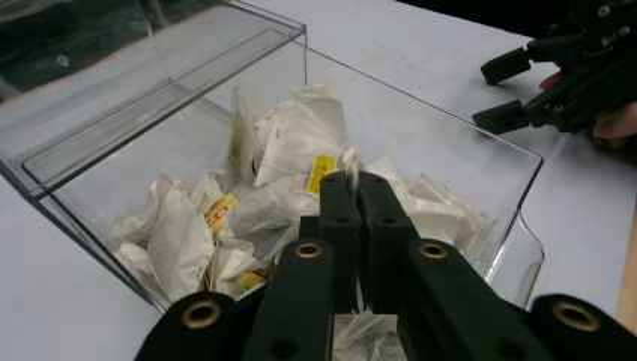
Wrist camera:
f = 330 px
Prompt: Would point (x=238, y=164) be more than 10 cm from the camera in this shot?
Response: yes

Prompt: Which is closer: point (x=50, y=285), point (x=630, y=157)? Reply in plain English.
Response: point (x=50, y=285)

Prompt: which is nearer, point (x=431, y=97) or point (x=256, y=214)
Reply in plain English.
Response: Point (x=256, y=214), I think.

Prompt: What distance is point (x=113, y=134) from the camera at? Reply in plain English.
Response: Around 28 cm.

